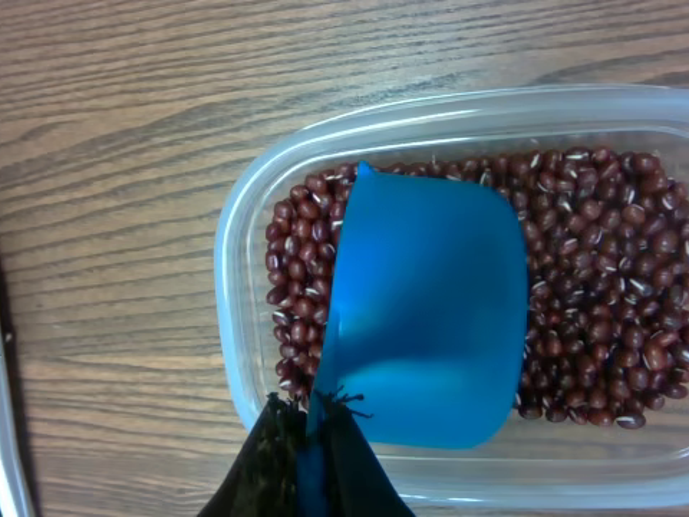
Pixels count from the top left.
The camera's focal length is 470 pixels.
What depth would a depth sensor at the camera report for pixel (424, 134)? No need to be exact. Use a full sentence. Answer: Relative to the camera, pixel (424, 134) sits at a depth of 126 mm.
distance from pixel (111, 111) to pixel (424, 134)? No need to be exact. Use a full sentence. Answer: Measured point to point, pixel (111, 111) and pixel (424, 134) are 160 mm apart.
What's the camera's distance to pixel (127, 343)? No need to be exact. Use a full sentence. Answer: The distance between the lens and pixel (127, 343) is 228 mm.
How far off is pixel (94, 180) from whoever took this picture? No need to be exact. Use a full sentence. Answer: Measured from the camera, pixel (94, 180) is 218 mm away.
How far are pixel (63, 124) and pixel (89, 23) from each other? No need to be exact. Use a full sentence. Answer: Between pixel (63, 124) and pixel (89, 23), the distance is 48 mm.
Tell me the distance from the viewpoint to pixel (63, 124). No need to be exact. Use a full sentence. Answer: The depth at pixel (63, 124) is 216 mm.
